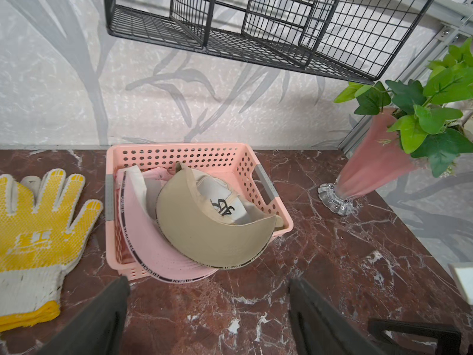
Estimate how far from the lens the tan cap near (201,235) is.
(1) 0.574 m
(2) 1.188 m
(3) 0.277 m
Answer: (3) 0.277 m
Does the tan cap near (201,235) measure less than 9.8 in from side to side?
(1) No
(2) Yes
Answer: (2) Yes
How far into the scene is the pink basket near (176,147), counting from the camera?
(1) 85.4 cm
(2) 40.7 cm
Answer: (2) 40.7 cm
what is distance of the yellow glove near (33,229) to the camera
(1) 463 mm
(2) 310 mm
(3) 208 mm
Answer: (2) 310 mm
